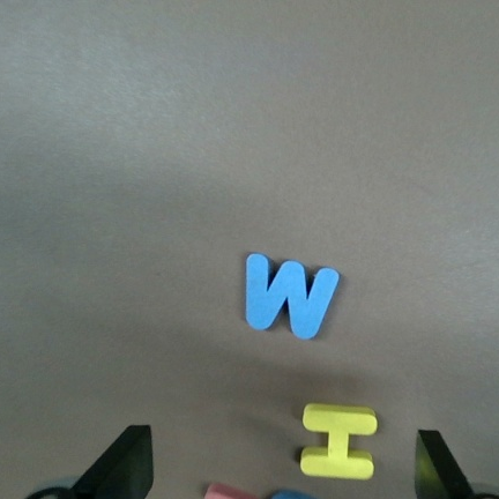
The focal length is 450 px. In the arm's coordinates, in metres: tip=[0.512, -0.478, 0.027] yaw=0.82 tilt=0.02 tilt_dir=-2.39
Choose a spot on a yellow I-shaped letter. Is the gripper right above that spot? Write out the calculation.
Yellow I-shaped letter: at (336, 461)
Spot straight below the gripper: (291, 415)
Offset right in the image ~ 0.020 m
Offset up in the image ~ -0.018 m
Image right, in the arm's axes = (cos(yaw), sin(yaw)) = (cos(0.82), sin(0.82)) = (0.682, 0.731)
Image up, in the arm's axes = (-sin(yaw), cos(yaw)) = (-0.731, 0.682)
Move = offset right * image right + offset up * image up = 0.020 * (0.682, 0.731) + (-0.018) * (-0.731, 0.682) = (0.027, 0.002) m
New position = tip + move = (0.512, -0.478) + (0.027, 0.002) = (0.539, -0.476) m
Length of the move = sqrt(0.027**2 + 0.002**2) = 0.027 m
Lined up (within 0.02 m)? 0.027 >= 0.02, so no
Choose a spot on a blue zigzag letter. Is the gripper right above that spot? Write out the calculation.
Blue zigzag letter: at (265, 300)
Spot straight below the gripper: (291, 415)
Offset right in the image ~ -0.009 m
Offset up in the image ~ 0.052 m
Image right, in the arm's axes = (cos(yaw), sin(yaw)) = (cos(0.82), sin(0.82)) = (0.682, 0.731)
Image up, in the arm's axes = (-sin(yaw), cos(yaw)) = (-0.731, 0.682)
Move = offset right * image right + offset up * image up = -0.009 * (0.682, 0.731) + 0.052 * (-0.731, 0.682) = (-0.044, 0.029) m
New position = tip + move = (0.512, -0.478) + (-0.044, 0.029) = (0.468, -0.449) m
Length of the move = sqrt((-0.044)**2 + 0.029**2) = 0.053 m
Lined up (within 0.02 m)? 0.053 >= 0.02, so no
